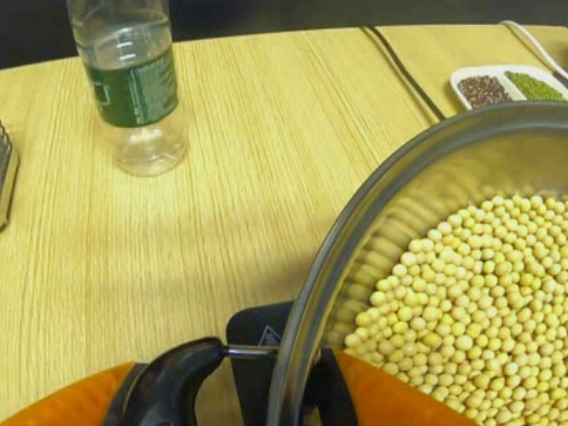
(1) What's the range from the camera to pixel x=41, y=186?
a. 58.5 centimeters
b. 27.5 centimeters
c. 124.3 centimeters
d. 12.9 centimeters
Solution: b. 27.5 centimeters
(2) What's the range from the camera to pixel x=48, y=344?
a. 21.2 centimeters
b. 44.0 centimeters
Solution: a. 21.2 centimeters
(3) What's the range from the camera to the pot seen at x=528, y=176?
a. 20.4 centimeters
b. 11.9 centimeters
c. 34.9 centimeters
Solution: a. 20.4 centimeters
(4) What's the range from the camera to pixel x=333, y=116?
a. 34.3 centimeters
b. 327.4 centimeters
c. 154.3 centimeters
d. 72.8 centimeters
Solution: a. 34.3 centimeters
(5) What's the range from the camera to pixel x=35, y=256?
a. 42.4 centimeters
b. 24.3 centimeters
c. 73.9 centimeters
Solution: b. 24.3 centimeters
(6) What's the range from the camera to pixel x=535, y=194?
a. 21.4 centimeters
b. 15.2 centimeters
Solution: a. 21.4 centimeters
